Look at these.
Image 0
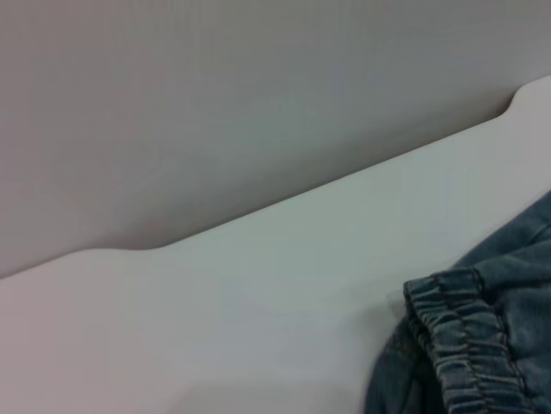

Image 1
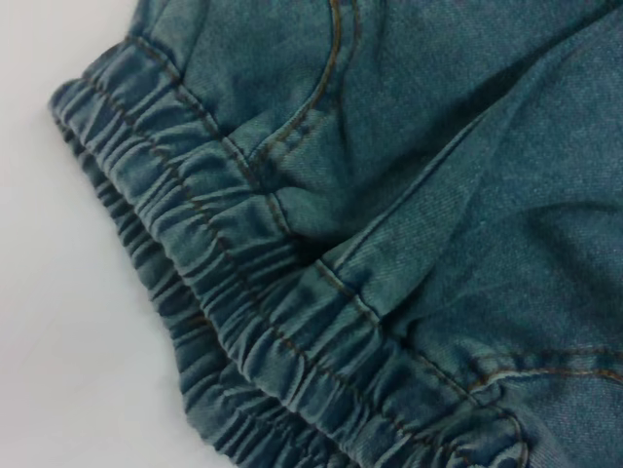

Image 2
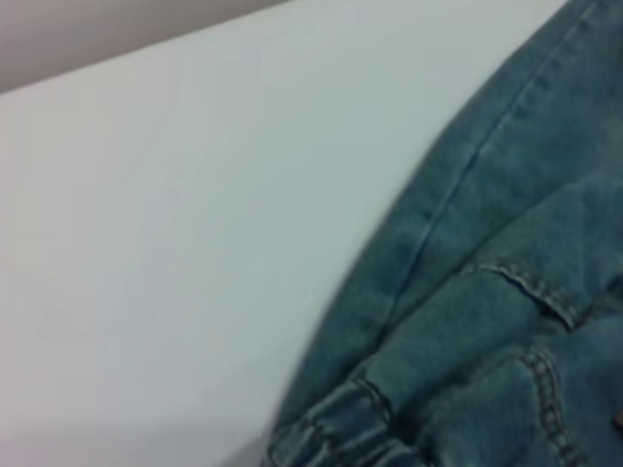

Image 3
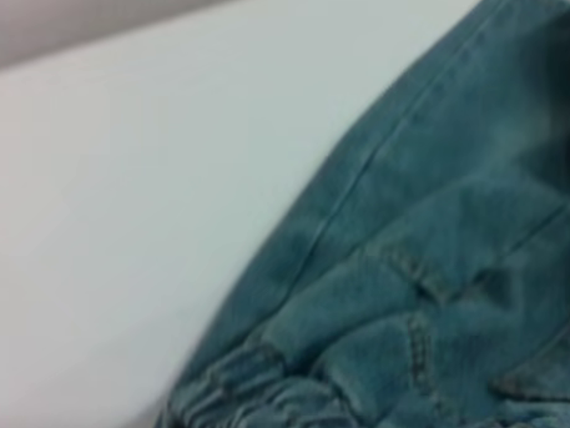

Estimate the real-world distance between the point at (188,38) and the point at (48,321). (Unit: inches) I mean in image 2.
Approx. 6.7 in
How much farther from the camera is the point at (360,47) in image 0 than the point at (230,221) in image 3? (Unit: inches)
2.0 in
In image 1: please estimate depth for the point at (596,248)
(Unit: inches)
Approx. 8.6 in
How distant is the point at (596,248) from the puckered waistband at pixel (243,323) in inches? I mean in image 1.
Approx. 5.1 in
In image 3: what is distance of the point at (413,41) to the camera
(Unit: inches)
Approx. 15.1 in
